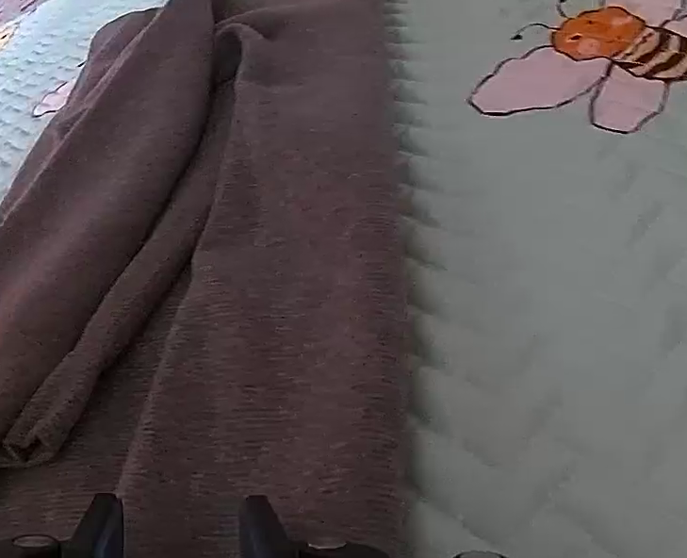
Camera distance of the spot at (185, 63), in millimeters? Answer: ~318mm.
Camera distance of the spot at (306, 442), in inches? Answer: ~6.5in.
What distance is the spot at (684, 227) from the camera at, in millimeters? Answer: ~188mm.
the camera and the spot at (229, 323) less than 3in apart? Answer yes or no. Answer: No.
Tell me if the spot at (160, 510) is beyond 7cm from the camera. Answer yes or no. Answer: Yes.
